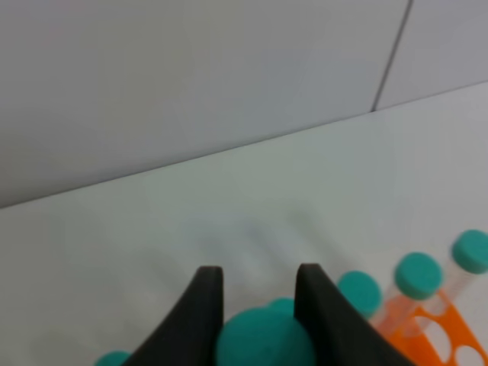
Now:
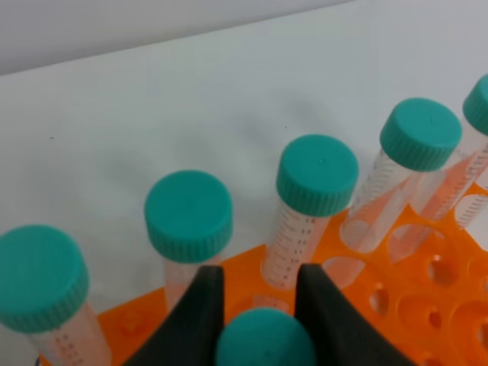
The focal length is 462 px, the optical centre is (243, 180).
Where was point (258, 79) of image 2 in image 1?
[271, 197]
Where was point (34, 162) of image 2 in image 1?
[96, 273]
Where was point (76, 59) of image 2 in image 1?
[128, 179]
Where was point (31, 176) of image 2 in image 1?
[94, 286]
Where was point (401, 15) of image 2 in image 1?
[393, 135]
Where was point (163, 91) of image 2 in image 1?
[195, 208]
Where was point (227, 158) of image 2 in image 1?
[244, 270]
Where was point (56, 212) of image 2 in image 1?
[113, 317]
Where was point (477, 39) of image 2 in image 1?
[457, 158]
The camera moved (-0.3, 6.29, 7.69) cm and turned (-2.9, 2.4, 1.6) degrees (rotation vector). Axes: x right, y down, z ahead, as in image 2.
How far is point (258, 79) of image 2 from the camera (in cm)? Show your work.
Match in image 1: (271, 197)
Lens distortion: small
Corrected for the turn = (271, 197) rotated by (2.9, -2.4, -1.6) degrees = (252, 173)
Disparity in y = 173 - 79 = 94 px
Pixels from centre = 173 - 180 = -7 px
Depth = (focal length · move down - pixels from centre · move ahead) / disparity = (462 · 6.29 - (-7) · 7.69) / 94 = (2905.98 - (-53.83)) / 94 = 2959.81 / 94 = 31.5 cm
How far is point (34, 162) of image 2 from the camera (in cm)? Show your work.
Match in image 1: (96, 273)
Lens distortion: small
Corrected for the turn = (96, 273) rotated by (2.9, -2.4, -1.6) degrees = (78, 254)
Disparity in y = 254 - 162 = 92 px
Pixels from centre = 254 - 180 = 74 px
Depth = (focal length · move down - pixels from centre · move ahead) / disparity = (462 · 6.29 - 74 · 7.69) / 92 = (2905.98 - 569.06) / 92 = 2336.92 / 92 = 25.4 cm
